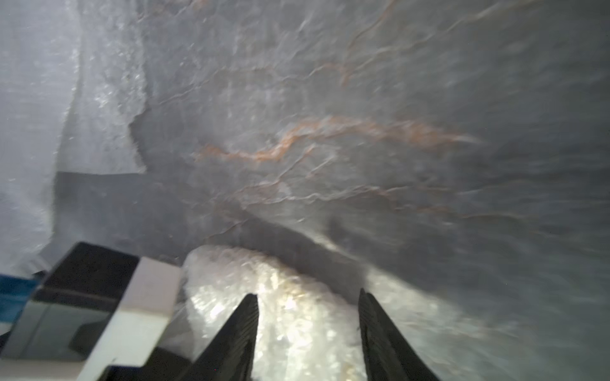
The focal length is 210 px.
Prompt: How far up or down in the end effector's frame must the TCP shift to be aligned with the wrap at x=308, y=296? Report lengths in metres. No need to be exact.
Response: down by 0.02 metres

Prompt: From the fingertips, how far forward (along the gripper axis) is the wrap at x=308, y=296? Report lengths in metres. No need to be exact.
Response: 0.02 metres

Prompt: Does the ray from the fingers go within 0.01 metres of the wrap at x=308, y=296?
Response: no

